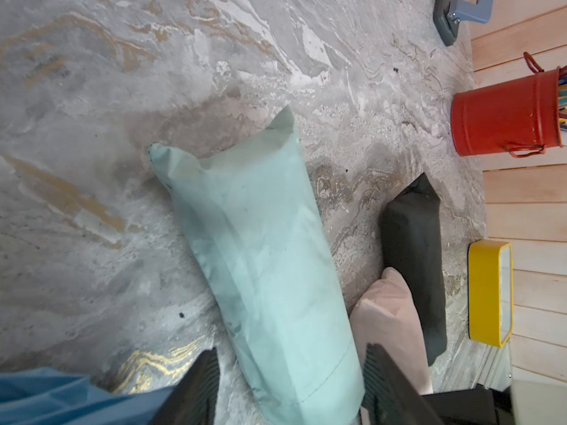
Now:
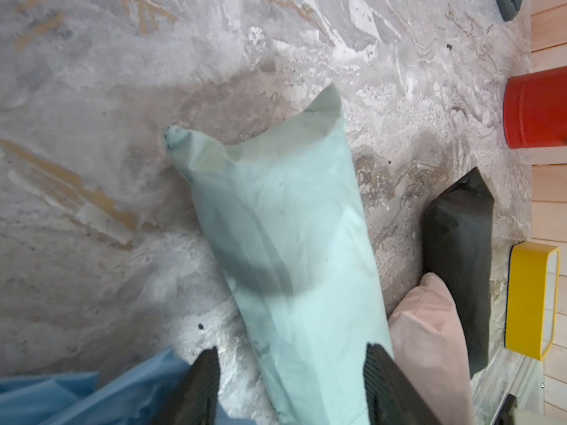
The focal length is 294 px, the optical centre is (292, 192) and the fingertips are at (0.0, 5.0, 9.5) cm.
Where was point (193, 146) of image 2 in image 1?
[171, 159]
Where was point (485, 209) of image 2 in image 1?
[432, 208]
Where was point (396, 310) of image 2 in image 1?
[358, 301]
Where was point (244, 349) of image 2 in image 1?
[221, 336]
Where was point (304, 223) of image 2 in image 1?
[265, 218]
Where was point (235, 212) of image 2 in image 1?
[207, 211]
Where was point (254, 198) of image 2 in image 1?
[223, 199]
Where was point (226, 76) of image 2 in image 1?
[198, 102]
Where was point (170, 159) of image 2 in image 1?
[152, 171]
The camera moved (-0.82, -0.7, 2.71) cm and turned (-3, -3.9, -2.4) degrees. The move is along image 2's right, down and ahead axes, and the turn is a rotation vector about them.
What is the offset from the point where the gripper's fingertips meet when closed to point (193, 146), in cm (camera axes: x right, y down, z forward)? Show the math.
In image 1: (171, 159)
Lens distortion: small
Corrected for the turn = (171, 159) rotated by (3, 3.9, 2.4) degrees = (195, 140)
Shift in y = 140 − 146 = -6 px, too small to triangulate
Depth ≈ 9.8 cm
Right of the camera = (x − centre x) × depth / focal length = (193 − 292) × 9.8 / 294 = -3.3 cm
Down from the camera = (y − centre y) × depth / focal length = (146 − 192) × 9.8 / 294 = -1.5 cm
Offset = (right, down, depth) − fingertips = (-3.3, -1.5, 9.8) − (0.0, 5.0, 9.5) = (-3.3, -6.5, 0.3) cm
Would closing now pinch that exact spot? no
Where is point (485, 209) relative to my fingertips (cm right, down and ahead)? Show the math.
In image 1: (432, 208)
Lens distortion: small
Corrected for the turn = (432, 208) rotated by (3, 3.9, 2.4) degrees = (457, 199)
Shift in x = 457 − 485 = -28 px
Pixels from centre = 457 − 292 = 165 px
Depth = (focal length × move right − pixels from centre × move ahead) / shift = (294 × (-0.82) − 165 × 2.71) / (-28) = (-241.08 − 447.15) / (-28) = -688.23 / (-28) = 24.6 cm
Right of the camera ≈ 16.3 cm
Down from the camera ≈ 1.3 cm
Offset = (right, down, depth) − fingertips = (16.3, 1.3, 24.6) − (0.0, 5.0, 9.5) = (16.3, -3.7, 15.1) cm
Would closing now pinch that exact spot? no
